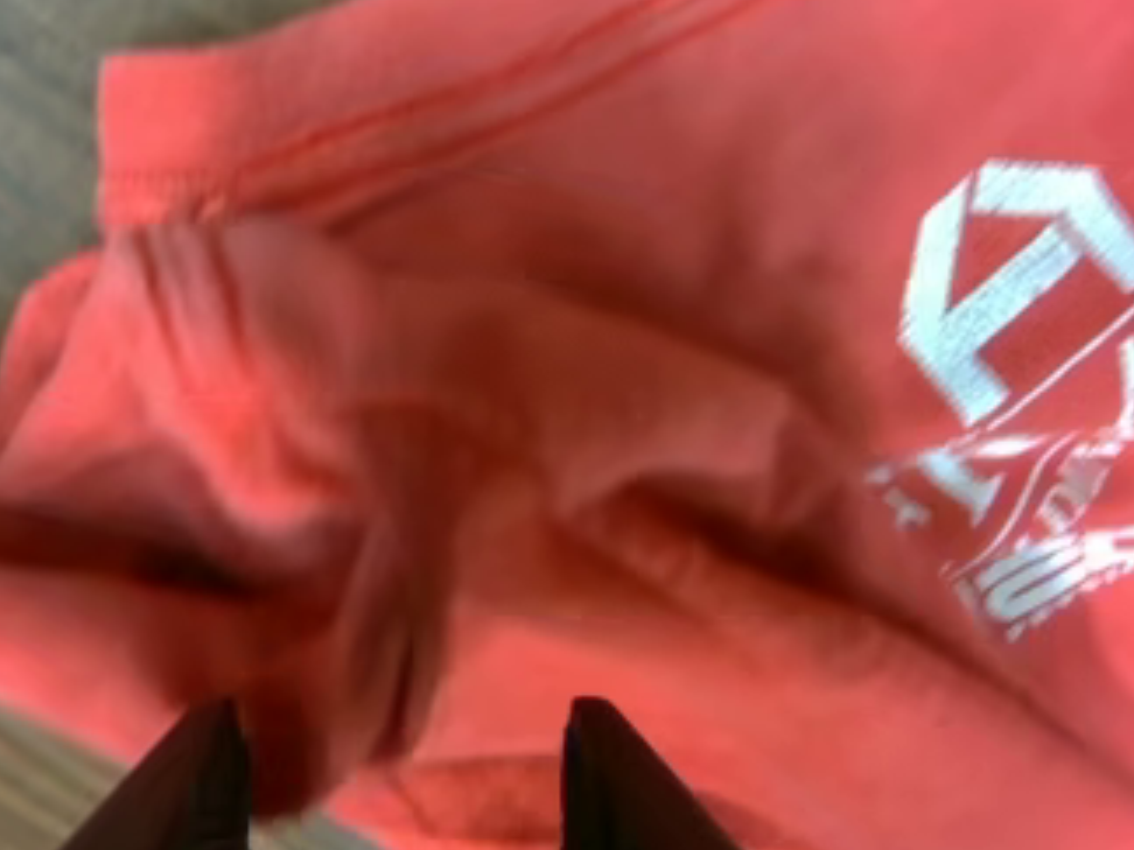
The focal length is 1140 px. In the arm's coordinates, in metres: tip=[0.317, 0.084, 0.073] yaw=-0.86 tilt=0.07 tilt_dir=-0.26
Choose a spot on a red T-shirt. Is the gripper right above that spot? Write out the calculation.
Red T-shirt: at (789, 320)
Where the gripper would land: (376, 384)
Error right in the image ≈ 0.063 m
Error up in the image ≈ 0.005 m
Image right, in the arm's axes = (cos(yaw), sin(yaw)) = (cos(-0.86), sin(-0.86)) = (0.652, -0.758)
Image up, in the arm's axes = (-sin(yaw), cos(yaw)) = (0.758, 0.652)
Move = error right × image right + error up × image up = 0.063 × (0.652, -0.758) + 0.005 × (0.758, 0.652) = (0.045, -0.044) m
New position = tip + move = (0.317, 0.084) + (0.045, -0.044) = (0.362, 0.040) m
Length of the move = √(0.045² + (-0.044)²) = 0.063 m
Lined up (within 0.02 m)? 0.063 ≥ 0.02, so no
